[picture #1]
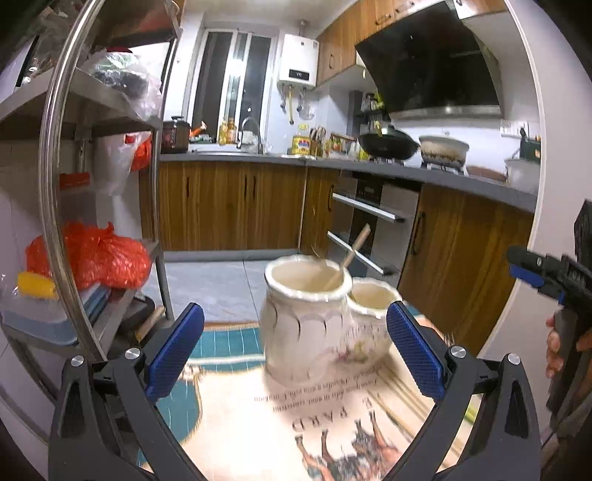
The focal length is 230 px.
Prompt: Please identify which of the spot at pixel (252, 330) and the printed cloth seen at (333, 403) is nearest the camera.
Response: The printed cloth seen at (333, 403).

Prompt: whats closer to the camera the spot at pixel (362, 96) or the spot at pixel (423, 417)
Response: The spot at pixel (423, 417).

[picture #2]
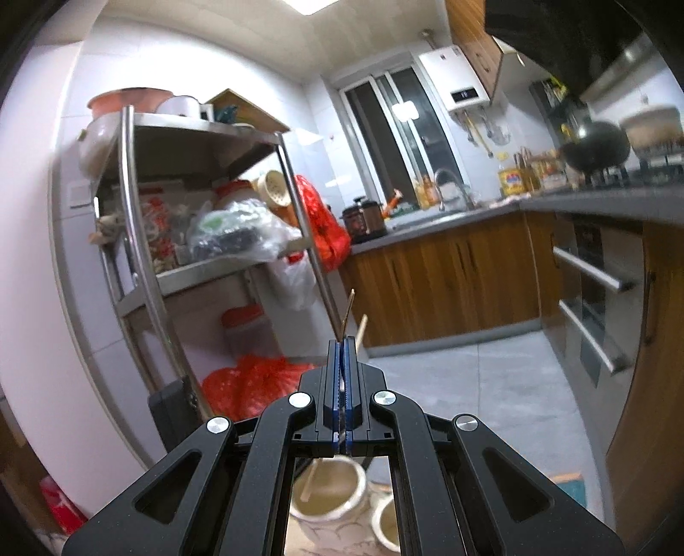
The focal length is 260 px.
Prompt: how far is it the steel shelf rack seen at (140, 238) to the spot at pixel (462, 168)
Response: 2049mm.

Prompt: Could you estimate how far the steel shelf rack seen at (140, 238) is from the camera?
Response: 373mm.

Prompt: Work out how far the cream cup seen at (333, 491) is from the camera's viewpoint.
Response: 209mm.

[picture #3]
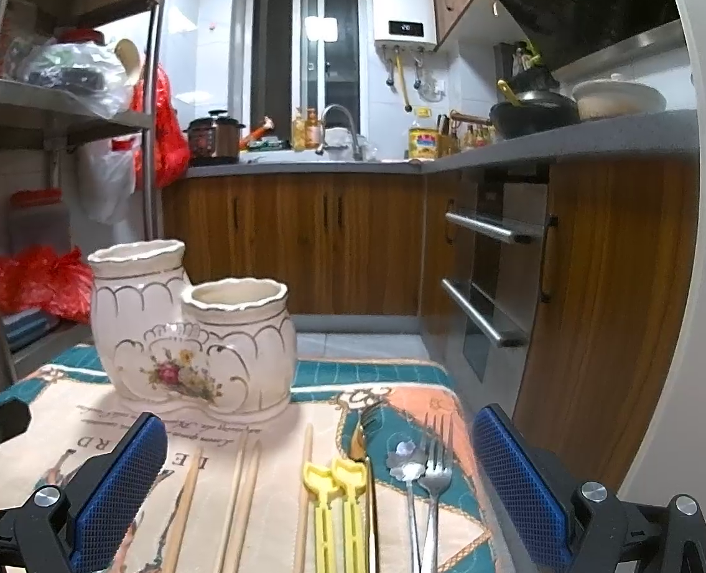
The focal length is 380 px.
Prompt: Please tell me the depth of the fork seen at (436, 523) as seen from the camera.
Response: 182mm.

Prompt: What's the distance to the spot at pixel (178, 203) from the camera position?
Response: 1622mm.

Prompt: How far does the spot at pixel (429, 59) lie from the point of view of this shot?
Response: 1942mm.

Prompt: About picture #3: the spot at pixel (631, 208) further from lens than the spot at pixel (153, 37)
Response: No.

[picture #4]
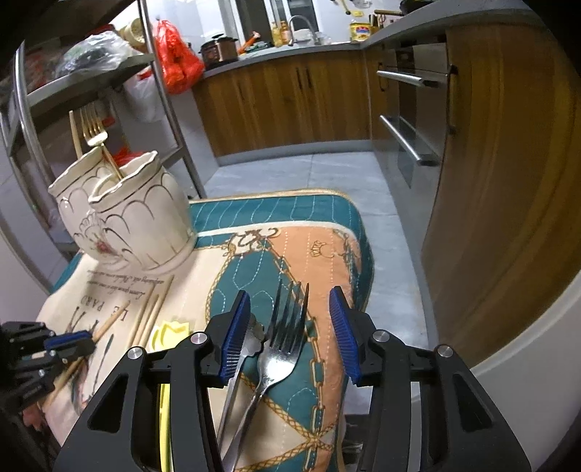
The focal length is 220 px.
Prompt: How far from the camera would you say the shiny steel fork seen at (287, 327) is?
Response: 133mm.

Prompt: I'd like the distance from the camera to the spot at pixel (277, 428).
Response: 87mm.

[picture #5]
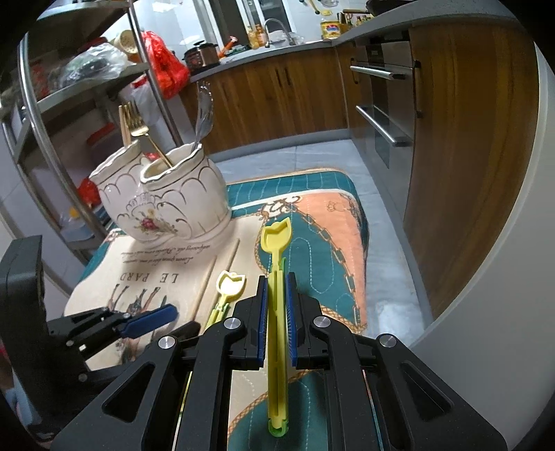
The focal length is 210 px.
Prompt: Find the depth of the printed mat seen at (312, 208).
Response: 234mm.

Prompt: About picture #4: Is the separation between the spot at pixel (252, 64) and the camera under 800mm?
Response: No.

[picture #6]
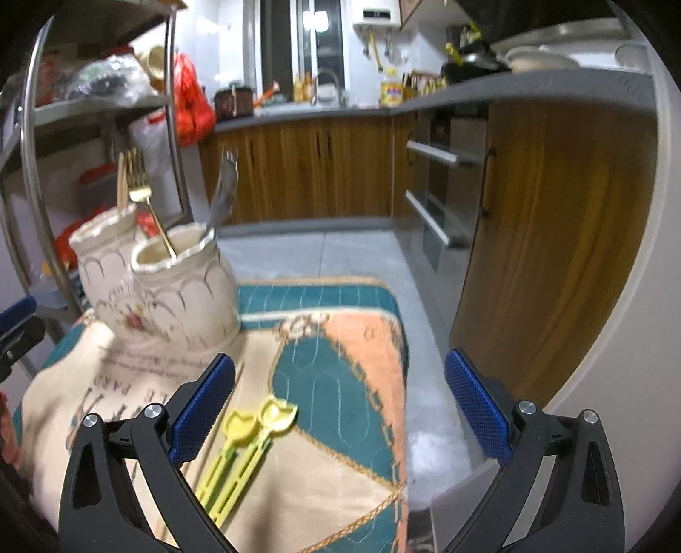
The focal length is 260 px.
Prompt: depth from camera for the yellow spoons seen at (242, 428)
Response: 149mm.

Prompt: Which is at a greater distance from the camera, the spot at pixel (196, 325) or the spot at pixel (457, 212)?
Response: The spot at pixel (457, 212).

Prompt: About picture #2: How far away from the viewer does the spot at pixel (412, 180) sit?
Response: 2000mm.

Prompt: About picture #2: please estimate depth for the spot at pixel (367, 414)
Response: 78mm.

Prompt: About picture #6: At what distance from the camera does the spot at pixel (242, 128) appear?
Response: 1290mm.

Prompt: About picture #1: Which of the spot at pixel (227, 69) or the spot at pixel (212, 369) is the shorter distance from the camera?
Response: The spot at pixel (212, 369).

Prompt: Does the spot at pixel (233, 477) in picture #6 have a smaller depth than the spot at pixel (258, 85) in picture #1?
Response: Yes.

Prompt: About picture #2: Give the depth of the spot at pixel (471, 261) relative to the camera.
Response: 1356mm.

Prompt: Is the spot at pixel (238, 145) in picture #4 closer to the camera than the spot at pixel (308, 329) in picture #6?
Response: No.

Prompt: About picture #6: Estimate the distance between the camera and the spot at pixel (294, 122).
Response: 1290mm.

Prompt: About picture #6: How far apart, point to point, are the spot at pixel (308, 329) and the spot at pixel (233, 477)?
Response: 144mm.

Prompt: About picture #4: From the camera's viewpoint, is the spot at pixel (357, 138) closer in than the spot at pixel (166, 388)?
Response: No.

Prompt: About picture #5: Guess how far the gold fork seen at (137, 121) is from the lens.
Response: 209mm.

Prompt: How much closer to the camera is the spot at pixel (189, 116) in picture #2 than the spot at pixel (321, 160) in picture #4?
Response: 951mm.

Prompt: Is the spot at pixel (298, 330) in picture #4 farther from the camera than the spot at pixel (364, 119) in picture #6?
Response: No.

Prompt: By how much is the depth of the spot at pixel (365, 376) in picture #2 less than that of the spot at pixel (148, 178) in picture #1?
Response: 1187mm.

